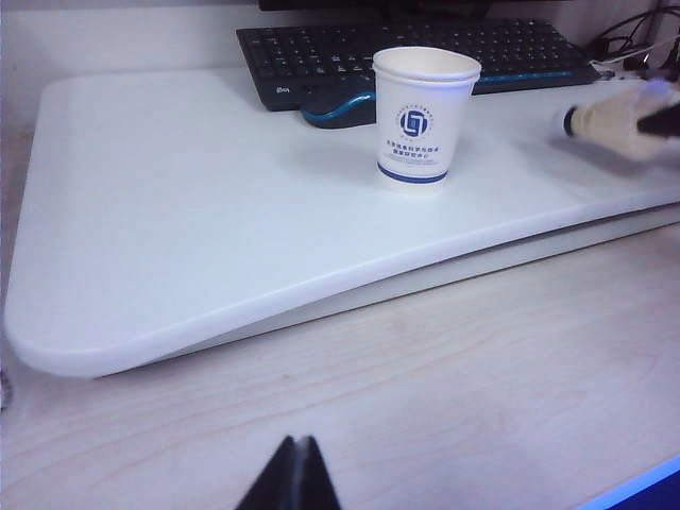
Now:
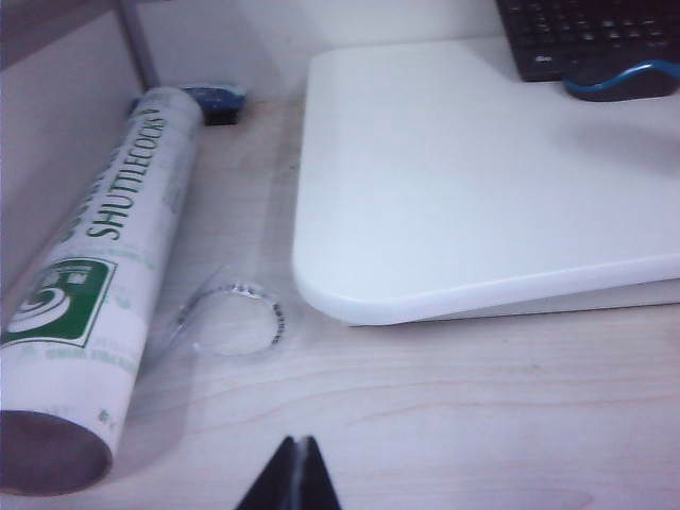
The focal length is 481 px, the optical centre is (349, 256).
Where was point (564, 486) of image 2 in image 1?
hidden
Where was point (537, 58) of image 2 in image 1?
[276, 90]
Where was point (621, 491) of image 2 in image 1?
[358, 474]
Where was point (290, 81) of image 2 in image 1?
[23, 111]
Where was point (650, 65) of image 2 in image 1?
[369, 96]
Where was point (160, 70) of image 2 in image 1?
out of view
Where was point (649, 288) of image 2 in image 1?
[373, 288]
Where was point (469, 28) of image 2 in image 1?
[216, 58]
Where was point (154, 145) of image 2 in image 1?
out of view
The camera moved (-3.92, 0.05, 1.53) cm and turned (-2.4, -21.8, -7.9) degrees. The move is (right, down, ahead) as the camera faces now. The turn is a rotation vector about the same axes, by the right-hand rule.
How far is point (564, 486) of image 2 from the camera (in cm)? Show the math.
In image 1: hidden, so can't triangulate
Depth by eye ≈ 21.4 cm
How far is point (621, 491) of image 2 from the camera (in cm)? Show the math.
In image 1: (358, 474)
Lens distortion: small
With the camera's turn undone = (358, 474) rotated by (2.4, 21.8, 7.9) degrees = (517, 477)
Parallax in x = 517 − 621 = -104 px
Pixels from centre = 517 − 349 = 168 px
Depth = (focal length × move right − pixels from centre × move ahead) / parallax = (481 × (-3.92) − 168 × 1.53) / (-104) = (-1885.52 − 257.04) / (-104) = -2142.56 / (-104) = 20.6 cm
